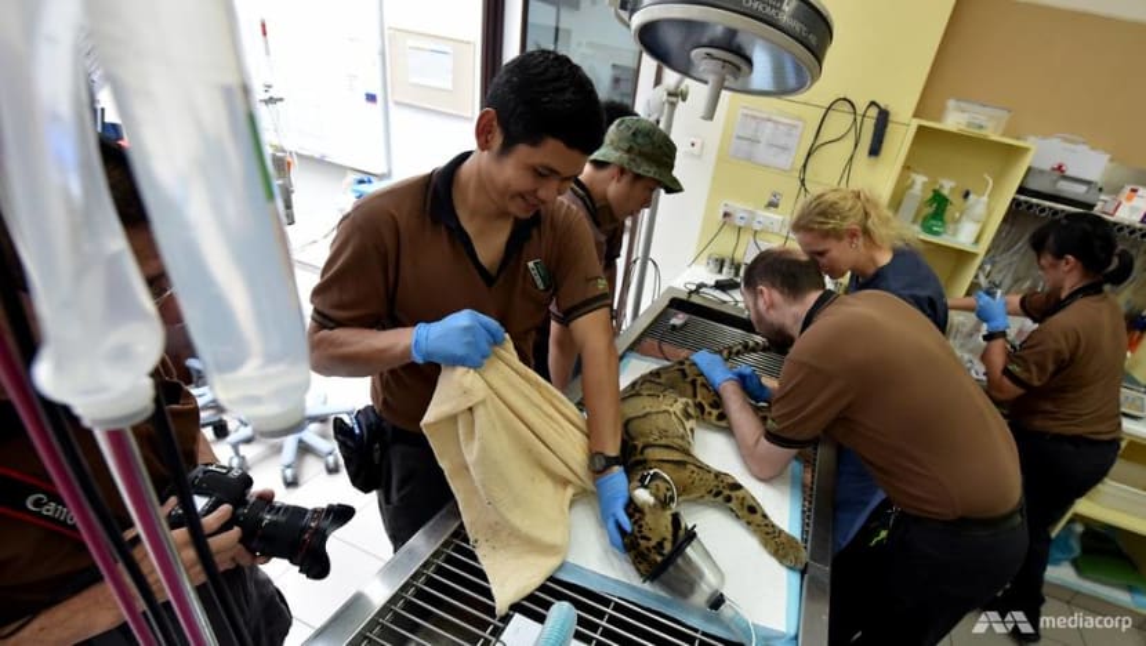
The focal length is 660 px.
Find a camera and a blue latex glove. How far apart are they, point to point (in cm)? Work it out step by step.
Camera: pixel (265, 519), depth ≈ 100.8 cm
Blue latex glove: pixel (456, 340), depth ≈ 105.8 cm
Difference in the image plane ≈ 39.1 cm
Depth difference = 105.8 - 100.8 = 5.0 cm
Distance = sqrt(difference in the image plane^2 + depth difference^2) = sqrt(39.1^2 + 5.0^2) = 39.4 cm
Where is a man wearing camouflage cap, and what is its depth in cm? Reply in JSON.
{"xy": [613, 204], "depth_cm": 183.1}
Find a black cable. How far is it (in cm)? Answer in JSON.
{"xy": [820, 147], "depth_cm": 270.5}
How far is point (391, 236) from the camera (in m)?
1.191
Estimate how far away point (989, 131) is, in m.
2.372
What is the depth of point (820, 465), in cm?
145.8
